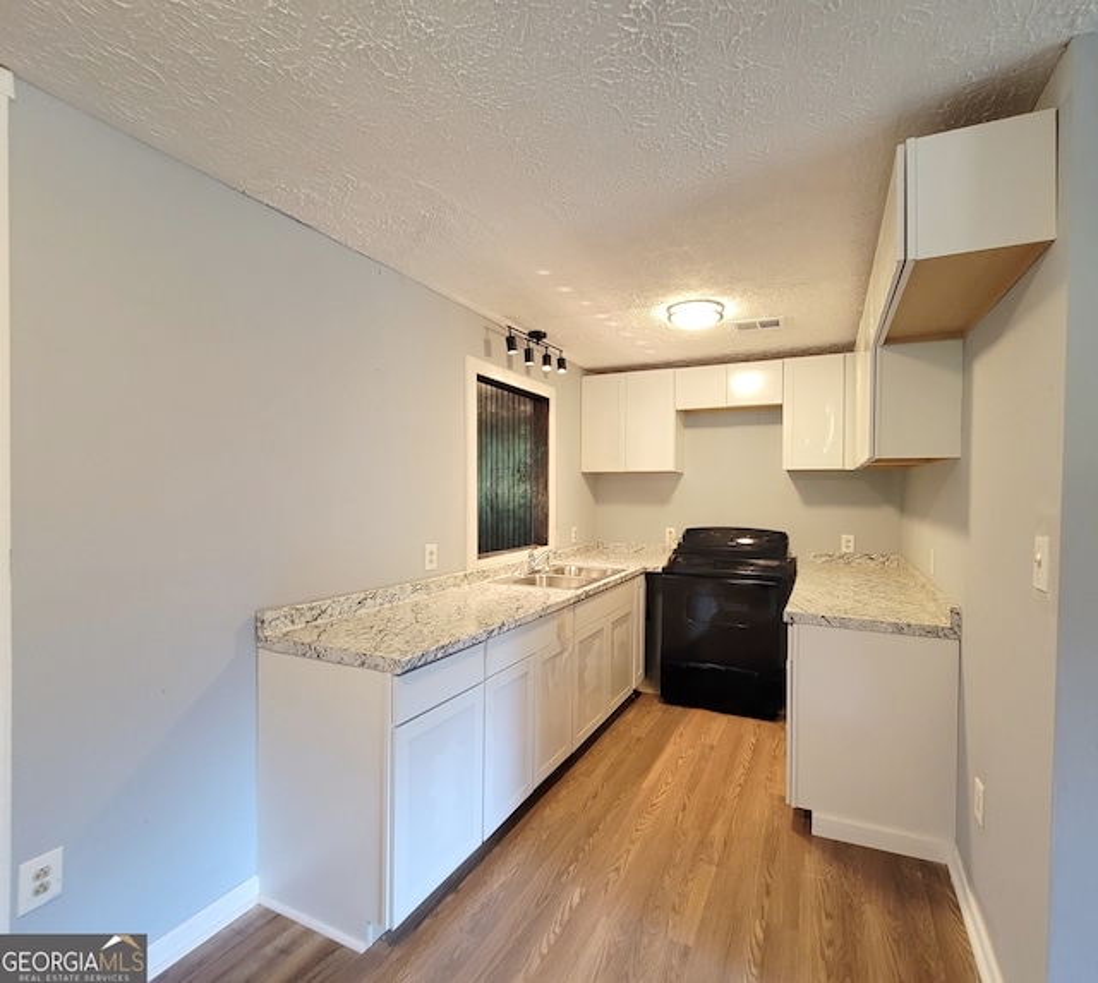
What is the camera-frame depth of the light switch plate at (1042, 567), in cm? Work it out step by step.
Edge pixels: (1042, 535), (1040, 592)
Real size across the line of sight ~ 12.1 cm
Apparent size = sqrt((1042 - 1040)**2 + (592 - 535)**2) = 57 px
Focal length ~ 560 px
Depth = focal length * real size / apparent size = 560 * 12.1 / 57 = 118.9 cm
